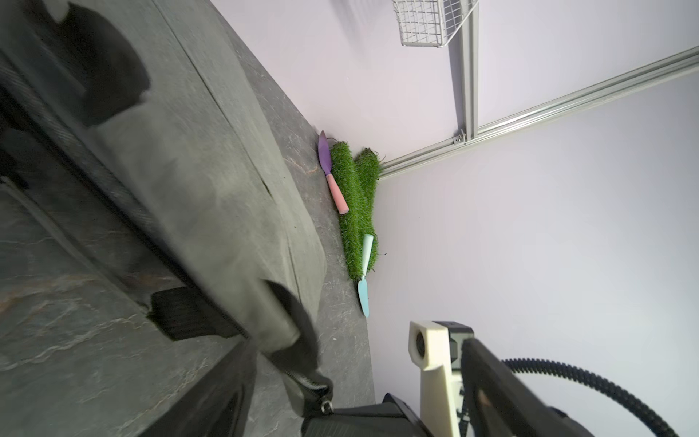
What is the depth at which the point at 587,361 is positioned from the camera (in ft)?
1.689

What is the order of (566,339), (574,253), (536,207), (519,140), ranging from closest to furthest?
(566,339) < (574,253) < (536,207) < (519,140)

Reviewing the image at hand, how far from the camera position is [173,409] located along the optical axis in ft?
0.203

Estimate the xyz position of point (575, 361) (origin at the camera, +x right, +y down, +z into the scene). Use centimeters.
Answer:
(47.6, 29.3, 52.3)

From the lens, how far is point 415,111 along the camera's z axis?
0.660 metres

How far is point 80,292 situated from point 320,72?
50.7 cm

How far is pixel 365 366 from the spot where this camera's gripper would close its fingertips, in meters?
0.545

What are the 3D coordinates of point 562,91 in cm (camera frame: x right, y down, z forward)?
(55.6, -30.9, 64.8)

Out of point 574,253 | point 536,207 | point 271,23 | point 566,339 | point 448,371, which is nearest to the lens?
point 448,371

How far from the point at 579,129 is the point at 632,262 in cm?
33.6

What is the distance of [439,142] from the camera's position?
2.543ft

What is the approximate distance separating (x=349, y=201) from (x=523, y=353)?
525mm

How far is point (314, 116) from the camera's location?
2.052 ft

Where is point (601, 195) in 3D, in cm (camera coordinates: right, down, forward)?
(60.2, -4.5, 59.2)

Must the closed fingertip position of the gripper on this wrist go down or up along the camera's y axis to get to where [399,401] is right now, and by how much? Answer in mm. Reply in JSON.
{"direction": "down", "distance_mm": 80}

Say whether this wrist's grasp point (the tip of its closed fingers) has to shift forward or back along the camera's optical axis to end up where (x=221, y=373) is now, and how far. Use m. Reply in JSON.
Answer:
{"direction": "back", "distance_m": 0.021}

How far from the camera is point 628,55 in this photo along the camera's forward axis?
578 millimetres

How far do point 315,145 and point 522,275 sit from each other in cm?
59.9

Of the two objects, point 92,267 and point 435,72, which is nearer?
point 92,267

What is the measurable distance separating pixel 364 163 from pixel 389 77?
10.12 inches

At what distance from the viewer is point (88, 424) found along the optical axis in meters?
0.161

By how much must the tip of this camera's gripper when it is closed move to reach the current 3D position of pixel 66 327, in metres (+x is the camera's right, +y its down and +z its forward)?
(-0.192, 0.020, 0.067)

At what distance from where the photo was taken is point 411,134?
2.398 ft

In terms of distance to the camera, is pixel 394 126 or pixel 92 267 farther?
pixel 394 126

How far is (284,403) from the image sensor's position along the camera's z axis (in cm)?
31.9

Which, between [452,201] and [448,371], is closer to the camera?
[448,371]

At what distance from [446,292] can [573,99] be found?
0.596 meters
